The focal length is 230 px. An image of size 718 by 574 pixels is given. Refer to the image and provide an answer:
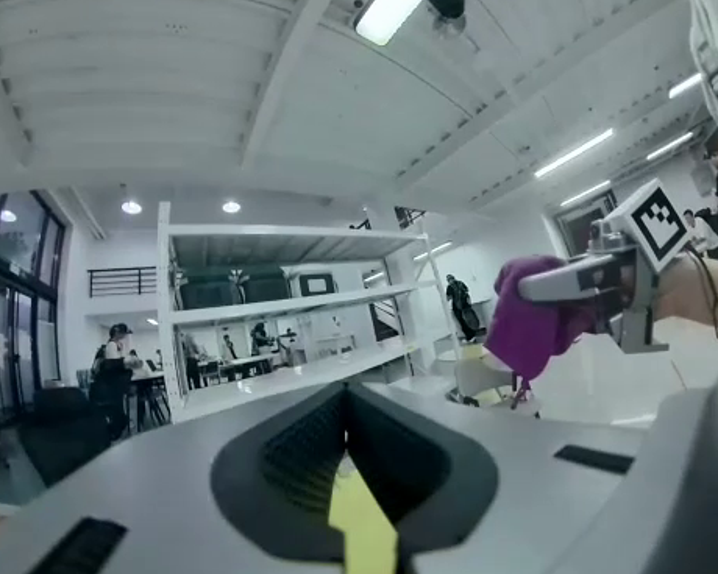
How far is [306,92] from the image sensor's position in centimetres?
141.4

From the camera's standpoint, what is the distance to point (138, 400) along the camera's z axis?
2338mm

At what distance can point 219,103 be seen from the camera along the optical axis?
124.5 centimetres

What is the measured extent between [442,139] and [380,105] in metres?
0.996

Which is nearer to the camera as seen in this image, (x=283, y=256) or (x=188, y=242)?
(x=188, y=242)

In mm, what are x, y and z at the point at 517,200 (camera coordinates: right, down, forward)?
(3589, -1877, 4596)

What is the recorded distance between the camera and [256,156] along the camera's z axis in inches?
73.70

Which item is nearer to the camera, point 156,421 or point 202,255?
point 202,255

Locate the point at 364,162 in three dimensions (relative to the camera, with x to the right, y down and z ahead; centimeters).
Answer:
(8.0, -141.6, 247.7)

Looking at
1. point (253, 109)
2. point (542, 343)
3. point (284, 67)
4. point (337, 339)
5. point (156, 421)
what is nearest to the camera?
point (542, 343)

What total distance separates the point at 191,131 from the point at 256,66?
2.537 feet

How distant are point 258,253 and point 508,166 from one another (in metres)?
3.886

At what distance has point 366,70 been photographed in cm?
133.4

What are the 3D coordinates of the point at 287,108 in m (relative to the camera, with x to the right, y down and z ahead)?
(-0.542, -1.413, 1.508)

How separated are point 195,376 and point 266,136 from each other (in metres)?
5.147

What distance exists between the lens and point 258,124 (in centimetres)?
136.3

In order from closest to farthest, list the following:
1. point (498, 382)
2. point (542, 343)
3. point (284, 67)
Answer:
point (542, 343)
point (284, 67)
point (498, 382)

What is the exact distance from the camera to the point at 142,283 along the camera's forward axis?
5038 millimetres

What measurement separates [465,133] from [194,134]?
8.668 feet

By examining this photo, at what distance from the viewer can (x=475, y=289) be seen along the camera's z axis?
5.558 metres

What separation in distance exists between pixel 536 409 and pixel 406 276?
65.16 inches

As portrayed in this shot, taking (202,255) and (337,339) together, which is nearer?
(202,255)

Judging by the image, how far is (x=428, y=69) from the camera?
1.389 metres
